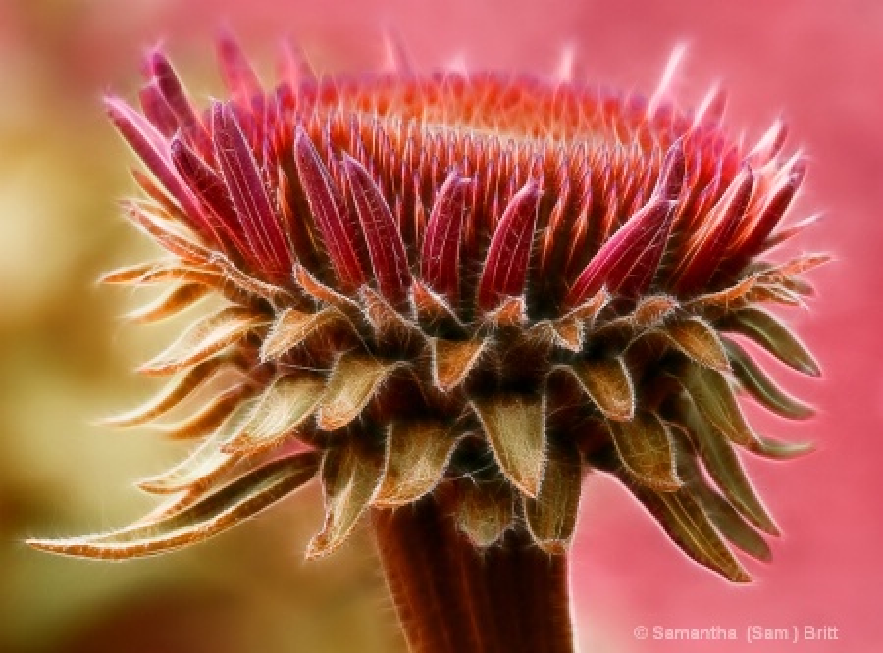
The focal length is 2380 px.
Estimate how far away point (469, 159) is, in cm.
8.9
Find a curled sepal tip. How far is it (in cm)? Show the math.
Position in the image: (195, 514)
Endpoints: (34, 548), (316, 467)
Span in pixels = sqrt((316 - 34)^2 + (548 - 467)^2) = 293 px
True span ≈ 1.1 cm
Distance = focal length * true span / span in pixels = 2380 * 1.1 / 293 = 8.9 cm
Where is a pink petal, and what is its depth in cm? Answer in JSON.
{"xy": [250, 193], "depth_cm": 8.9}
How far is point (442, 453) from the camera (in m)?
0.088
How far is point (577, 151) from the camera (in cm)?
9.2
